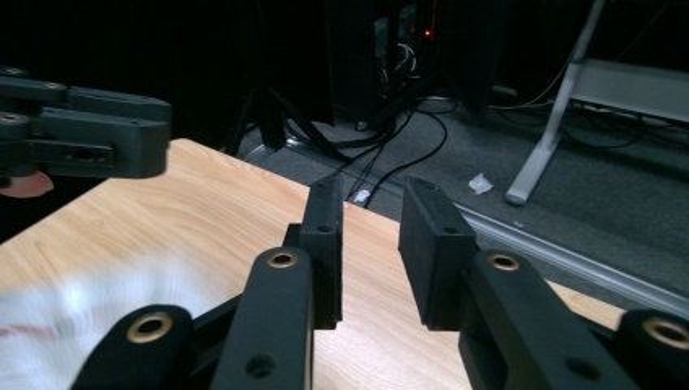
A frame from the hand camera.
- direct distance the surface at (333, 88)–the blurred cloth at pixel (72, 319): 128.0 cm.
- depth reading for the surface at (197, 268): 37.2 cm.
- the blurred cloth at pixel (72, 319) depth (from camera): 34.2 cm.
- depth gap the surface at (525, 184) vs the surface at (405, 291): 93.5 cm.
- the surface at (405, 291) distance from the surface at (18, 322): 37.8 cm.
